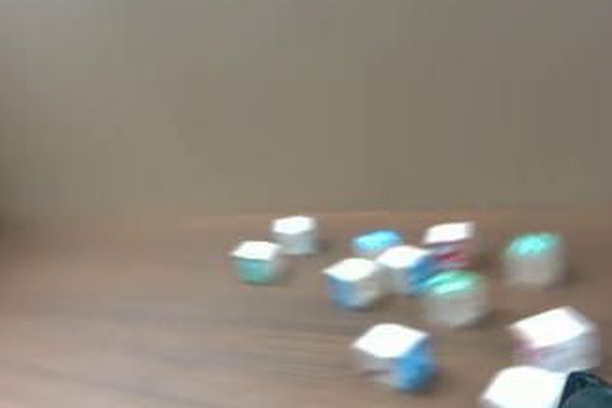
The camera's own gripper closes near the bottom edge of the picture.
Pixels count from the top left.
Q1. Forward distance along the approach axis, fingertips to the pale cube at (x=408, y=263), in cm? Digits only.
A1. 35.8

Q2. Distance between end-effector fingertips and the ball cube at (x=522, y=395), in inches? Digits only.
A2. 11.6

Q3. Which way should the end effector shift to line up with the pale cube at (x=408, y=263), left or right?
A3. right

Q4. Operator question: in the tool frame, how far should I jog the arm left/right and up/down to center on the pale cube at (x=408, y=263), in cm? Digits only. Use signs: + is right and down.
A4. [11.8, 20.4]

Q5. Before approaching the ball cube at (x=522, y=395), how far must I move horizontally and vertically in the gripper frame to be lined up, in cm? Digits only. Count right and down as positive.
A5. [14.2, 17.9]

